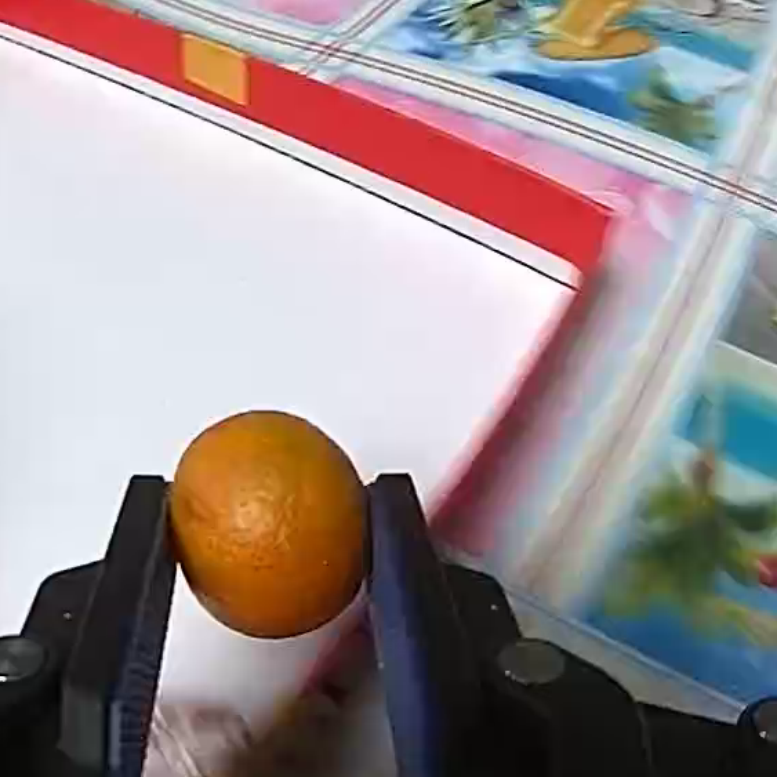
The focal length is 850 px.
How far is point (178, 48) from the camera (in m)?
0.237
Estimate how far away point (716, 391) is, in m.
0.169
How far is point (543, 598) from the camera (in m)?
0.147
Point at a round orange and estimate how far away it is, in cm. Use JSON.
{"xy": [269, 503], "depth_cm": 10.1}
